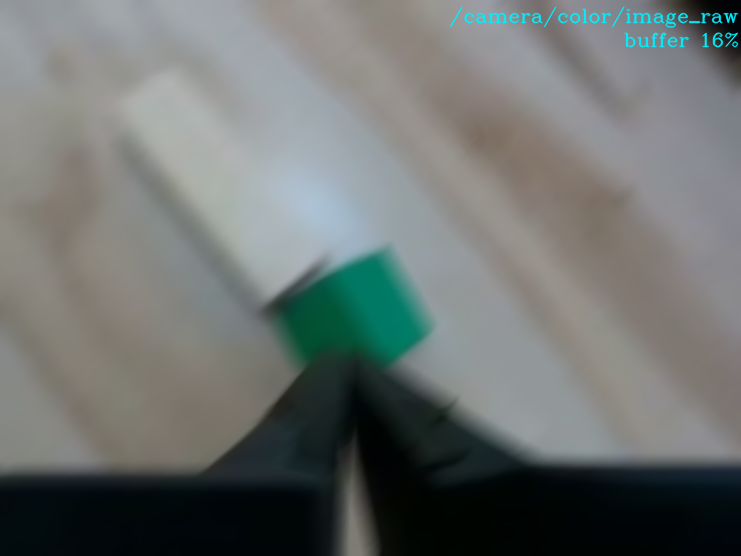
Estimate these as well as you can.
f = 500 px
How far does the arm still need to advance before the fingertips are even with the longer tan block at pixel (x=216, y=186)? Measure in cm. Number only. 6.6
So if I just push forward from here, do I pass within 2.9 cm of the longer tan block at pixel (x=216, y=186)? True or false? False
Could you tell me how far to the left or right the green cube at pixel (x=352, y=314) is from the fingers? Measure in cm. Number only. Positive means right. 0.4
